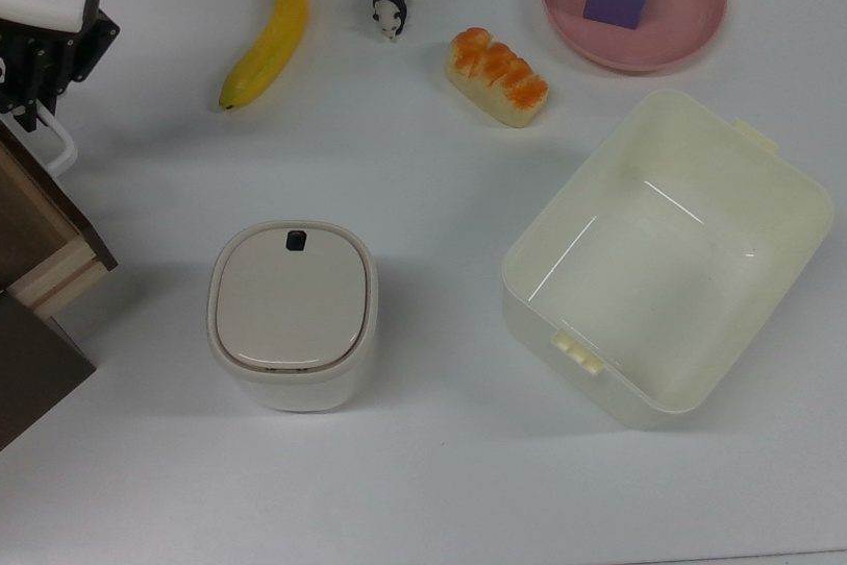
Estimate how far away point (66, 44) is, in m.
0.711
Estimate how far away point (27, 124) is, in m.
0.766
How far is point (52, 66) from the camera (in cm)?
73.7
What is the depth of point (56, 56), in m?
0.726
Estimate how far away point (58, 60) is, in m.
0.726
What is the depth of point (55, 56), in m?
0.726
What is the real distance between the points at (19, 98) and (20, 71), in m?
0.034
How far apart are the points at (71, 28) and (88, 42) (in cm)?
16.2
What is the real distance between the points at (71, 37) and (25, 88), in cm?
7.9
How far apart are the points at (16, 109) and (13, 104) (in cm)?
3.2
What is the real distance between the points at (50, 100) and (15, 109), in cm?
2.8
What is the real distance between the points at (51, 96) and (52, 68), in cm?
3.2
